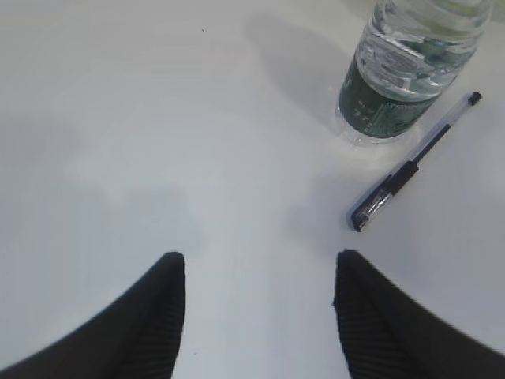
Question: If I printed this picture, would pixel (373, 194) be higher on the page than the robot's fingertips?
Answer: Yes.

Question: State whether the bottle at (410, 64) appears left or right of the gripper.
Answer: Right!

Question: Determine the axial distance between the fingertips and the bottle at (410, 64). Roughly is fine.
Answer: Around 11 cm forward.

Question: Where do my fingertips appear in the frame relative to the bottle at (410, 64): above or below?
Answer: In the frame, the fingertips are below the bottle at (410, 64).

